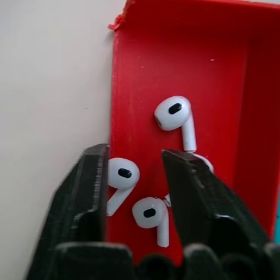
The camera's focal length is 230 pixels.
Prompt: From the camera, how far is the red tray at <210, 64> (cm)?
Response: Roughly 12.5 centimeters.

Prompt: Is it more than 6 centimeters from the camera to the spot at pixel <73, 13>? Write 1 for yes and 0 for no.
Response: 1

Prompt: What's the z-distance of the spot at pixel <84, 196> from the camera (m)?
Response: The spot at pixel <84, 196> sits about 0.063 meters away.

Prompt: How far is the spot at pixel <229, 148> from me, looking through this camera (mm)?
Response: Roughly 136 millimeters from the viewpoint.

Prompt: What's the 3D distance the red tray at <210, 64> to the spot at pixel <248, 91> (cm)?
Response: 2.7 centimeters or so.

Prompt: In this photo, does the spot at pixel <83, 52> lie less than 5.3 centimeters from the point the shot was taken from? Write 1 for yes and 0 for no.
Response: 0

